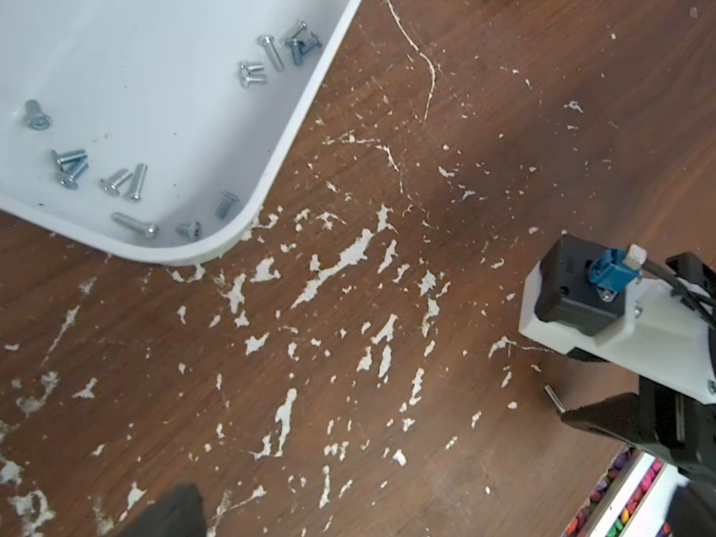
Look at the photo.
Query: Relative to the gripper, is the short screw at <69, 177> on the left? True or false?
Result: true
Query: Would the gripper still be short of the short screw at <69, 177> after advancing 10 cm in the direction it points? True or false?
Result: true
